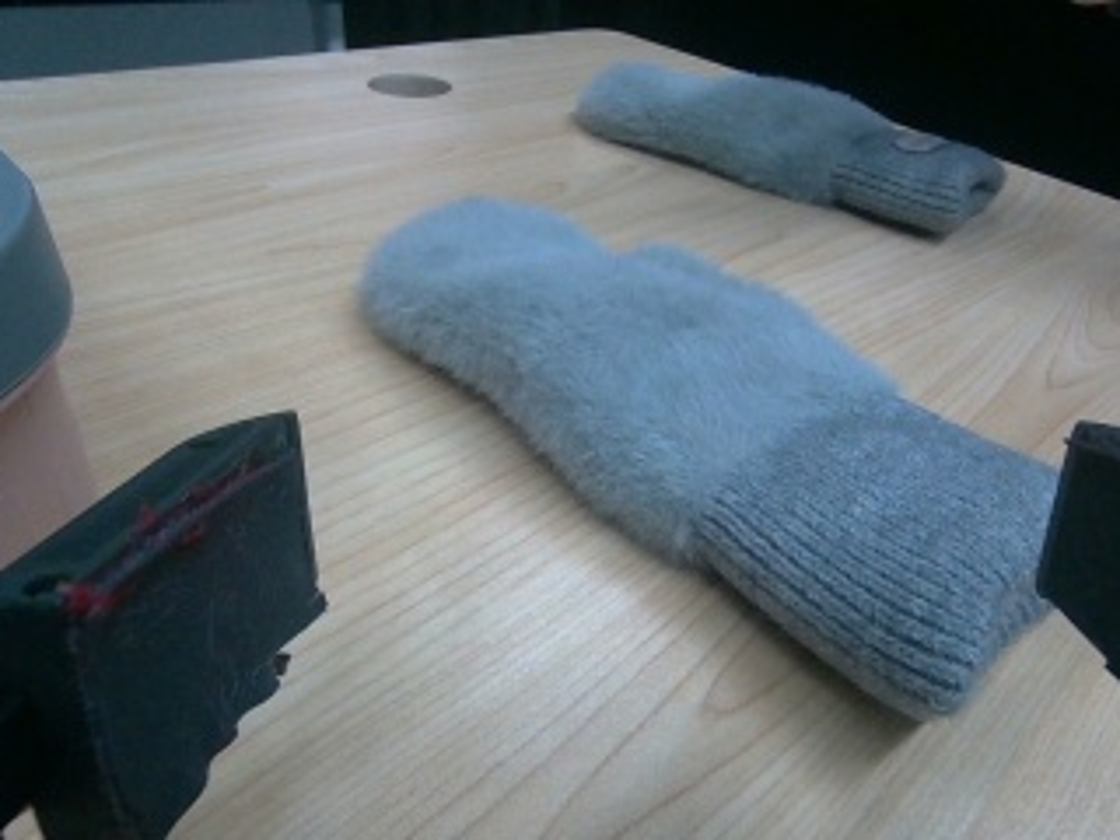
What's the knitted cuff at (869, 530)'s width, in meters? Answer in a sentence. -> To fit around the knitted cuff at (869, 530), the fingers should spread 0.061 m.
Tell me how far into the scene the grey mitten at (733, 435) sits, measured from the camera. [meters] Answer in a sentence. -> The grey mitten at (733, 435) has a depth from the camera of 0.181 m.
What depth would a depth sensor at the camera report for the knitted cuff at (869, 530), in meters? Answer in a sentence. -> The depth of the knitted cuff at (869, 530) is 0.152 m.
